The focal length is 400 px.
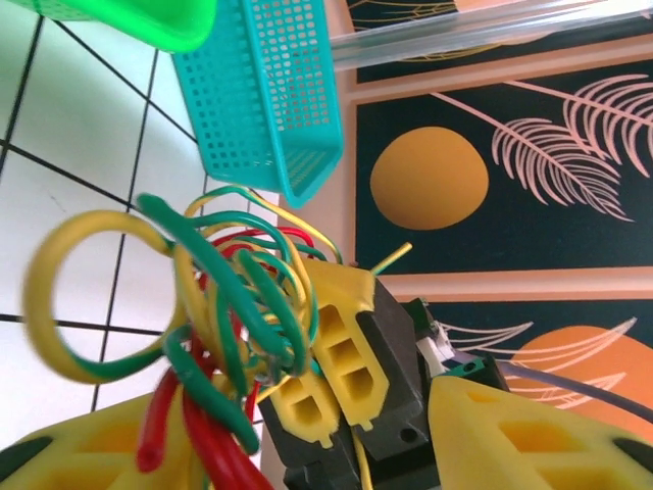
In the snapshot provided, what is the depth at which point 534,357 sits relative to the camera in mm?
531

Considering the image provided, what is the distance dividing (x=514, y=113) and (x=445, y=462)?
0.66 meters

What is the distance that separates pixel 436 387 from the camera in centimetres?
8.7

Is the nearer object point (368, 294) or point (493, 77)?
point (368, 294)

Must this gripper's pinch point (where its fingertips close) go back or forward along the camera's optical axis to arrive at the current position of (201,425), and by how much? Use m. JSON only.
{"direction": "back", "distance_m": 0.028}

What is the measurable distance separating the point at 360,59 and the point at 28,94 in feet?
1.91

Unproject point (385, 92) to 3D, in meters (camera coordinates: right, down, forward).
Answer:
(0.106, -0.271, 0.704)

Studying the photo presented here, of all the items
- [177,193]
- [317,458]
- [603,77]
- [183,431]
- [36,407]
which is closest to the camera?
[183,431]

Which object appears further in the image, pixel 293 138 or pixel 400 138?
pixel 400 138

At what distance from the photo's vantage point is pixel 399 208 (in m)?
0.64

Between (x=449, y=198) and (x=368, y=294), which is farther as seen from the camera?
(x=449, y=198)

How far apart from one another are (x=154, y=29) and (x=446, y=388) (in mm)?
243

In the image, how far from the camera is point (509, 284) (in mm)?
565

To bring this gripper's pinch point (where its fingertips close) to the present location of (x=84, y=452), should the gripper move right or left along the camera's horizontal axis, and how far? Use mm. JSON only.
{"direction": "left", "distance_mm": 38}

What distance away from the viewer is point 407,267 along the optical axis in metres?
0.61

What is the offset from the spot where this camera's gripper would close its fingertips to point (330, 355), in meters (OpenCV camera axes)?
(0.001, 0.004, 0.047)

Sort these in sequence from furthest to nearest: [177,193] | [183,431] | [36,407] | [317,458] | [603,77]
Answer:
[603,77]
[177,193]
[36,407]
[317,458]
[183,431]

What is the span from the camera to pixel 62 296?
27.0 centimetres

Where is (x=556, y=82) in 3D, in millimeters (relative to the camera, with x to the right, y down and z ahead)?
(357, -254, 615)

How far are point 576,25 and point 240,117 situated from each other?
574mm

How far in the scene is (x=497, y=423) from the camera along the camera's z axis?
0.07 meters

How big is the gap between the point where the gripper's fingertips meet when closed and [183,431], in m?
0.04

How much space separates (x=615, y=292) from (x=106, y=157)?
0.60 meters

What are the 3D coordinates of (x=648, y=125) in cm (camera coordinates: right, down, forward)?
(45.4, -17.1, 56.0)

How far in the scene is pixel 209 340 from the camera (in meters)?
0.08

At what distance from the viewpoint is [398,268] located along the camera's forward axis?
617mm

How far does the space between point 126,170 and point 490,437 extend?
340mm
